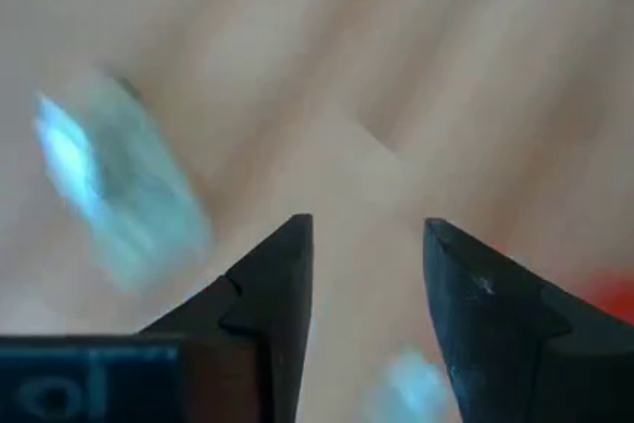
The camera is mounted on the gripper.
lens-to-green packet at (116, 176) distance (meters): 0.159
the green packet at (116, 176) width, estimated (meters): 0.035
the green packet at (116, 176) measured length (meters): 0.069
